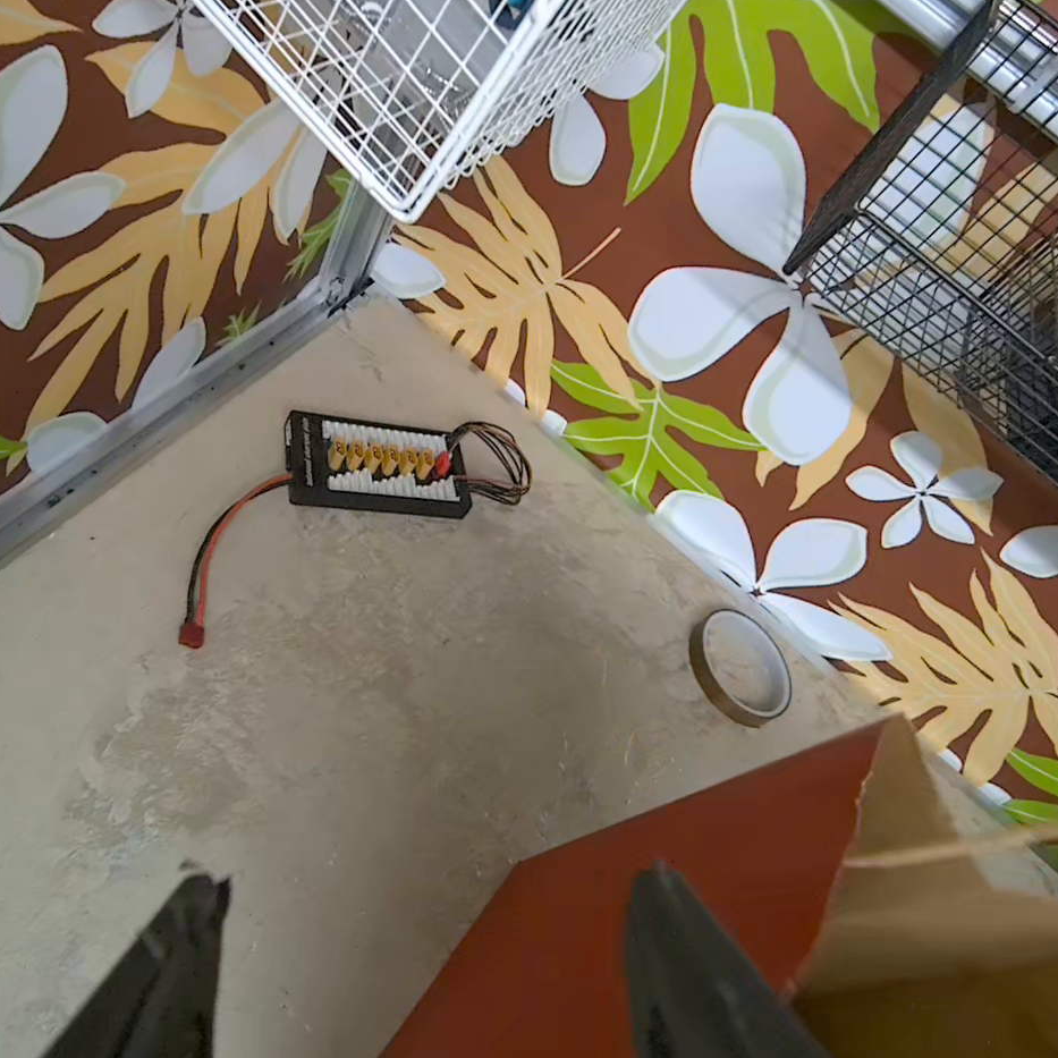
Suppose a toy car drives from the tape roll straight to the photo's left side. Does it have to cross the middle of the photo? yes
Does dragging the tape roll leftward take it away from the middle of the image? no
